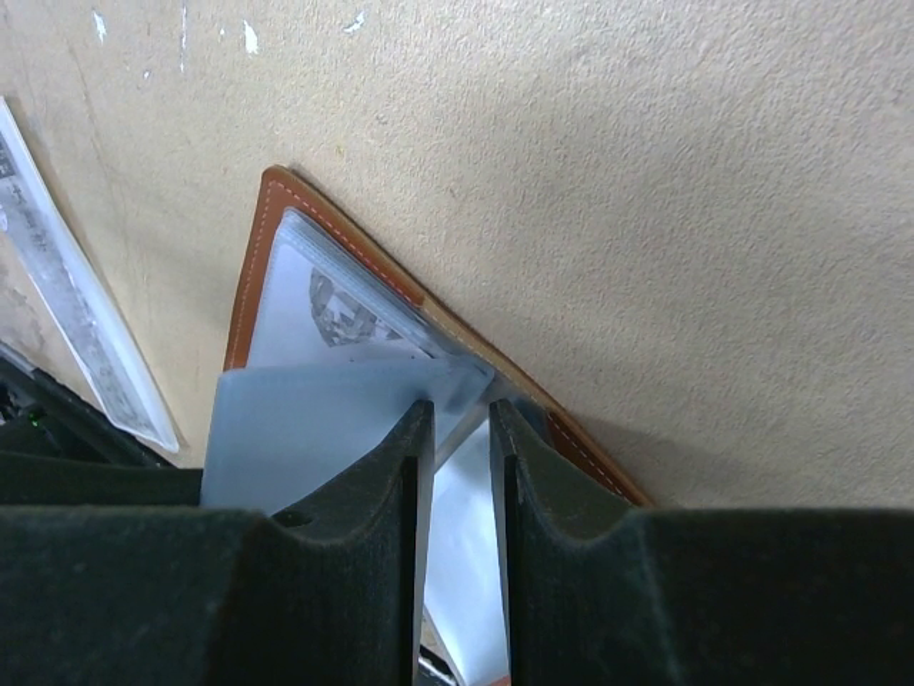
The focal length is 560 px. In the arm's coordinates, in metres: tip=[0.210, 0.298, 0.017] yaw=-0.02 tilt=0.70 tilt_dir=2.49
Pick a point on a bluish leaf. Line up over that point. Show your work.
Bluish leaf: at (322, 423)
Spot straight below the gripper: (462, 410)
Error right in the picture ≈ -0.035 m
Error up in the picture ≈ -0.008 m
Picture right, in the arm's axes = (cos(yaw), sin(yaw)) = (cos(-0.02), sin(-0.02)) = (1.000, -0.020)
Picture up, in the arm's axes = (-sin(yaw), cos(yaw)) = (0.020, 1.000)
Move = error right × picture right + error up × picture up = -0.035 × (1.000, -0.020) + (-0.008) × (0.020, 1.000) = (-0.035, -0.007) m
New position = tip + move = (0.210, 0.298) + (-0.035, -0.007) = (0.175, 0.291) m
Distance to move = √((-0.035)² + (-0.007)²) = 0.036 m
Already lined up (within 0.02 m)? 0.036 ≥ 0.02, so no
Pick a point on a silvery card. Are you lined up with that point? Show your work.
Silvery card: at (322, 307)
Spot straight below the gripper: (462, 410)
Error right in the picture ≈ -0.046 m
Error up in the picture ≈ 0.019 m
Picture right, in the arm's axes = (cos(yaw), sin(yaw)) = (cos(-0.02), sin(-0.02)) = (1.000, -0.020)
Picture up, in the arm's axes = (-sin(yaw), cos(yaw)) = (0.020, 1.000)
Move = error right × picture right + error up × picture up = -0.046 × (1.000, -0.020) + 0.019 × (0.020, 1.000) = (-0.046, 0.020) m
New position = tip + move = (0.210, 0.298) + (-0.046, 0.020) = (0.164, 0.318) m
Distance to move = √((-0.046)² + 0.020²) = 0.050 m
Lined up (within 0.02 m)? 0.050 ≥ 0.02, so no
